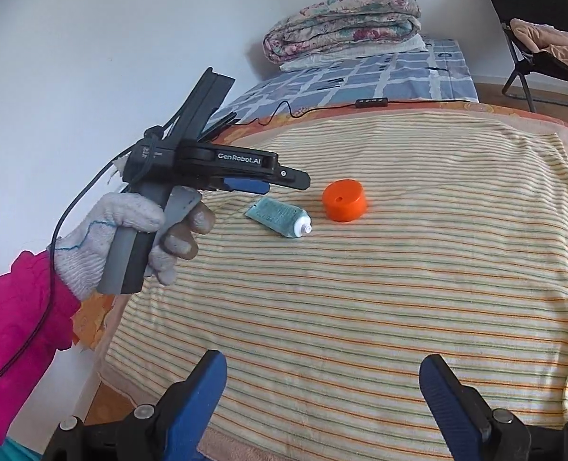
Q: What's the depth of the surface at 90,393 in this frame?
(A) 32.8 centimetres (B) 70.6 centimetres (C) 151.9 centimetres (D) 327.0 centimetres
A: (B) 70.6 centimetres
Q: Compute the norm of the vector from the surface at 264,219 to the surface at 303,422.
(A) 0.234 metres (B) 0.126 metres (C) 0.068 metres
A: (A) 0.234 metres
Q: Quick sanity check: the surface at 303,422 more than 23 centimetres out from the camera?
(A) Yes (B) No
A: (B) No
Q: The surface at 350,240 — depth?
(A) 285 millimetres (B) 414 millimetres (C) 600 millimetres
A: (A) 285 millimetres
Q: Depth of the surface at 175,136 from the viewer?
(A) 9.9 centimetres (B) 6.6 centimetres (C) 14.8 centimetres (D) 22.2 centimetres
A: (D) 22.2 centimetres
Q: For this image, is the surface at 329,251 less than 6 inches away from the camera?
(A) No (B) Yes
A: (A) No
